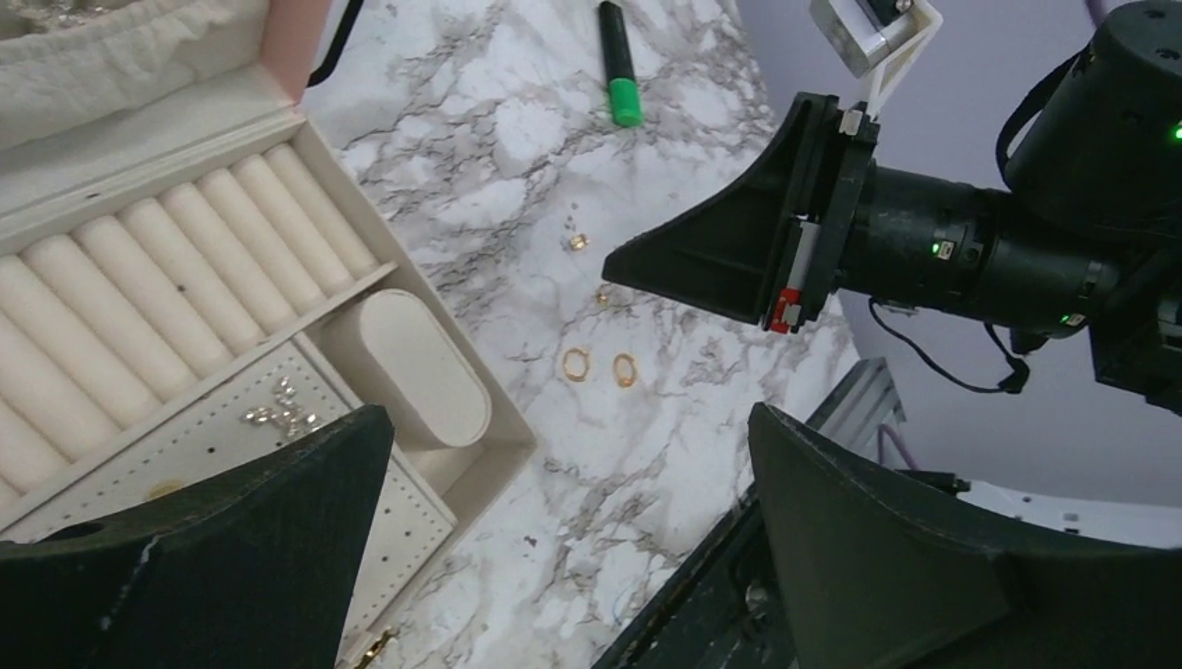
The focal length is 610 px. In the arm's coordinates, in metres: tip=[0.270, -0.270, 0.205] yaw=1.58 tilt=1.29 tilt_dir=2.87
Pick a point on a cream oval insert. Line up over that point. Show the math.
Cream oval insert: at (404, 363)
Spot straight below the gripper: (302, 471)
Offset right in the picture ≈ 0.004 m
Offset up in the picture ≈ 0.035 m
Picture right, in the arm's axes = (cos(yaw), sin(yaw)) = (cos(1.58), sin(1.58)) = (-0.009, 1.000)
Picture up, in the arm's axes = (-sin(yaw), cos(yaw)) = (-1.000, -0.009)
Move = offset right · picture right + offset up · picture up = 0.004 · (-0.009, 1.000) + 0.035 · (-1.000, -0.009) = (-0.035, 0.004) m
Target = tip + move = (0.270, -0.270) + (-0.035, 0.004) = (0.235, -0.266) m
Length of the move = √((-0.035)² + 0.004²) = 0.035 m
Lined up already (within 0.02 m)? 0.035 ≥ 0.02, so no
